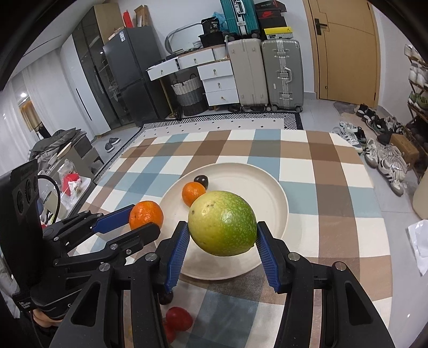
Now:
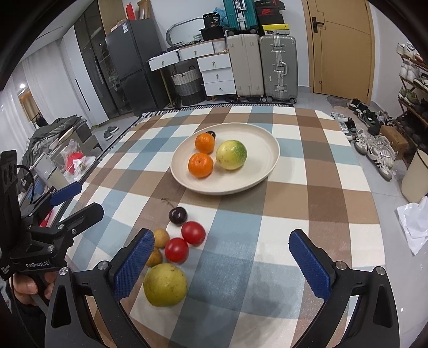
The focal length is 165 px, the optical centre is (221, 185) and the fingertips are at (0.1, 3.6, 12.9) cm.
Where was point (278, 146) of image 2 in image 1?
[285, 200]
